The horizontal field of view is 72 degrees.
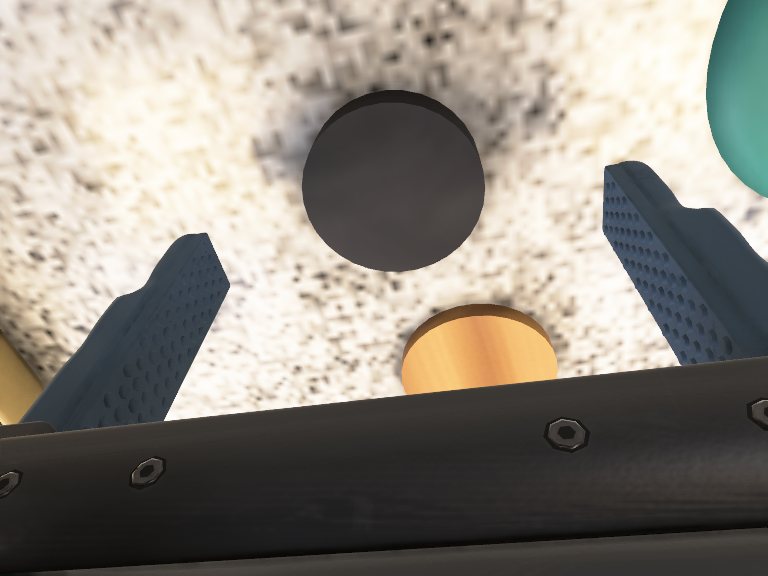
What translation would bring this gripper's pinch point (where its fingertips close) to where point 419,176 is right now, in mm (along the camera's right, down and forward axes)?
(7, -19, 18)

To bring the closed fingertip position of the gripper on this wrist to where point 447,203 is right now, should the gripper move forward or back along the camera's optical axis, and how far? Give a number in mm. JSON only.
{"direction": "forward", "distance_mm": 23}

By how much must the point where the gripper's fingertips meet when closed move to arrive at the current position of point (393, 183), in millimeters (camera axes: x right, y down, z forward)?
(-2, -17, 19)

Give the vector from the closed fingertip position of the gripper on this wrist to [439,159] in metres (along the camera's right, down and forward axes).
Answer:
(0.013, -0.024, 0.014)

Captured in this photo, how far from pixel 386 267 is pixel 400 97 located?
58 millimetres

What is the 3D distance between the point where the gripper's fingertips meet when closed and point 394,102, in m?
0.039

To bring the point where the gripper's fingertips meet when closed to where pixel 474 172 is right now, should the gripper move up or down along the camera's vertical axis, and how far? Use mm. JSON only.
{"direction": "up", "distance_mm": 20}

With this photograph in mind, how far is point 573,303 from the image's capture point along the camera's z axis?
0.212 m

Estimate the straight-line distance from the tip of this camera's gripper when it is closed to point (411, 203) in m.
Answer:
0.026

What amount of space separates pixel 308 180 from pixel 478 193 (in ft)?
0.182

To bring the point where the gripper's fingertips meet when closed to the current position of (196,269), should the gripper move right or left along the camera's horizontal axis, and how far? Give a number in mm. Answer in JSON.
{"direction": "left", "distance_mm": 56}

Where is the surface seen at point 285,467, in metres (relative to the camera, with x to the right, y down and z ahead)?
(-0.012, 0.021, 0.062)

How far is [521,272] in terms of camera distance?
20.5 cm

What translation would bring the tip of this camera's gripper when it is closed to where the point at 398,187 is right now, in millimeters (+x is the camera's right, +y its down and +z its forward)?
(0, -16, 20)

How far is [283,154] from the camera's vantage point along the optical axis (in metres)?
0.182

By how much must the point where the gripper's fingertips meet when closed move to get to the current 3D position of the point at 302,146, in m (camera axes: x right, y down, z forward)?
(-0.032, -0.032, 0.028)

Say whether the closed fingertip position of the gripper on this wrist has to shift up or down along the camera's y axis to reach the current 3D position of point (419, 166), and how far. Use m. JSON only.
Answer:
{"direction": "up", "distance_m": 0.022}

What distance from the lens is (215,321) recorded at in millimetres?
227

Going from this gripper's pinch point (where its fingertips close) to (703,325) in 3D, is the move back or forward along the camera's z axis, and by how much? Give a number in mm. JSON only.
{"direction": "back", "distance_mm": 60}

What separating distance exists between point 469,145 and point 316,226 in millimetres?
58
